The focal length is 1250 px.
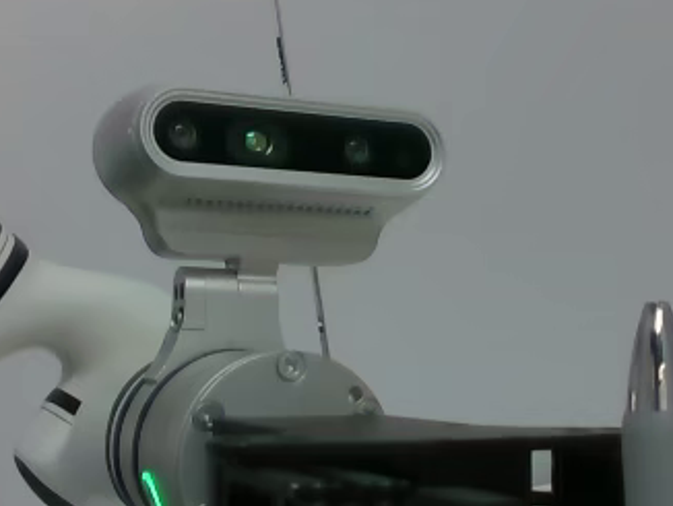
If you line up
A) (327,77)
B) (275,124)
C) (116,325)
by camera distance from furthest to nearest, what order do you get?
(327,77), (116,325), (275,124)

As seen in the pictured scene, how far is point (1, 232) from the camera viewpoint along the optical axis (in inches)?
18.03

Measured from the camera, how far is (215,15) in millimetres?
757

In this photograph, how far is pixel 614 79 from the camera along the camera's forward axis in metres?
0.800

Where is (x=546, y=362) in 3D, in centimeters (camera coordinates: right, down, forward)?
(13.8, 7.2, 81.7)

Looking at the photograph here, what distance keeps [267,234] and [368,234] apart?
0.095 feet

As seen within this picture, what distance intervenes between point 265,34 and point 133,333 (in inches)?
13.28

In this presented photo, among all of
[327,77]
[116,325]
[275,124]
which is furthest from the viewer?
[327,77]

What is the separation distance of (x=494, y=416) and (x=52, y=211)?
31.0cm

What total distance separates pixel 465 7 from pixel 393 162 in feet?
1.551

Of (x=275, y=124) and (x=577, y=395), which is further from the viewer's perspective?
(x=577, y=395)

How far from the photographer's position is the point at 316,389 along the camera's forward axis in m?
0.326

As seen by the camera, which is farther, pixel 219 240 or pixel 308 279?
pixel 308 279

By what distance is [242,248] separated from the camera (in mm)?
344

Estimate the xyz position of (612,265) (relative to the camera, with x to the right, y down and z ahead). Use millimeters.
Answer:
(180, 8, 814)

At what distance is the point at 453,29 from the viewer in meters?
0.783

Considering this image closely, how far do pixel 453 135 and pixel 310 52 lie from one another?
10.3cm

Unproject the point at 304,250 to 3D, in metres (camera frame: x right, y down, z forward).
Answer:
(-0.009, -0.001, 0.349)

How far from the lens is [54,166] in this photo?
2.453 feet

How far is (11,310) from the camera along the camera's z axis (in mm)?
451

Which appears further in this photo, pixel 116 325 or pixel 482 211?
pixel 482 211

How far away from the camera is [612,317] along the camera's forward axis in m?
0.819

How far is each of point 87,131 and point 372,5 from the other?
188mm
